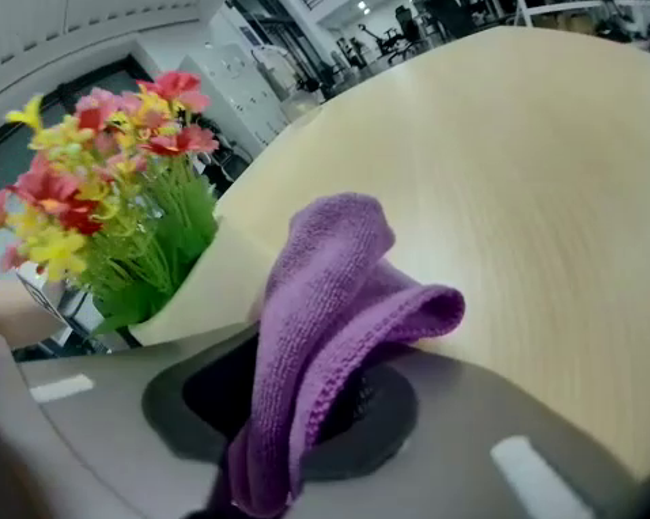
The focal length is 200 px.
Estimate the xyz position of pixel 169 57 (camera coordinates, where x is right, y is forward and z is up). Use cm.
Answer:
(-162.3, 114.8, 216.4)

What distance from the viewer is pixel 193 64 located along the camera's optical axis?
1.11 m

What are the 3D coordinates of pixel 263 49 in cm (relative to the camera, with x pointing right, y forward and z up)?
(-78.7, 198.1, 308.4)

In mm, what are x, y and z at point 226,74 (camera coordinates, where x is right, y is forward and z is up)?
(-929, 1380, 1847)

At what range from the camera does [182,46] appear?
124.1cm

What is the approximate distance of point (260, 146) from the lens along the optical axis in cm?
176.7

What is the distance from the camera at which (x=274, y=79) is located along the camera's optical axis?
218.2 centimetres

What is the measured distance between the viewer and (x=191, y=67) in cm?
112.7

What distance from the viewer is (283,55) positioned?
7.056 ft

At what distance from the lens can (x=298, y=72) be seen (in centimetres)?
239.4

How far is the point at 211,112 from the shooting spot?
151.4 cm

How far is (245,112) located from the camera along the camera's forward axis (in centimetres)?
159.3
